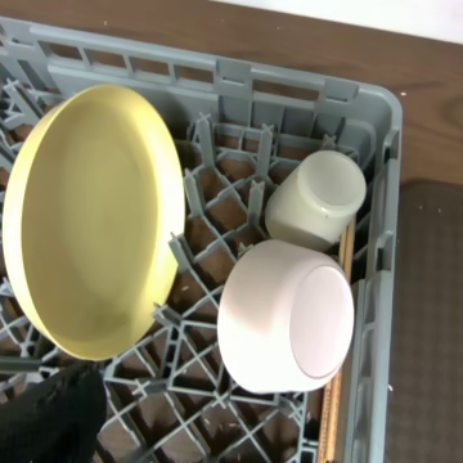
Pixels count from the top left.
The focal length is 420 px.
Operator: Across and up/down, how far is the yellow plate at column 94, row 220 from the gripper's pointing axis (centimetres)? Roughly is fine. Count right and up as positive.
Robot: -13, -5
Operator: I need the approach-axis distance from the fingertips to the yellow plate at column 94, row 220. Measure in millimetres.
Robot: 195
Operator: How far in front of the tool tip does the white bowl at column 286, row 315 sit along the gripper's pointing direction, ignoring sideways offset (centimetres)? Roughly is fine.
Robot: 15
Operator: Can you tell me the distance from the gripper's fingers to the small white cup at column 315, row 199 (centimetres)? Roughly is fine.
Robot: 23
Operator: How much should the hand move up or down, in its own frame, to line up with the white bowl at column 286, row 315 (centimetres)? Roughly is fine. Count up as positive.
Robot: -10
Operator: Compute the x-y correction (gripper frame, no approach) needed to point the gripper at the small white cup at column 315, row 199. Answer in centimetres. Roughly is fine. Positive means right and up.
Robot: 3, -5
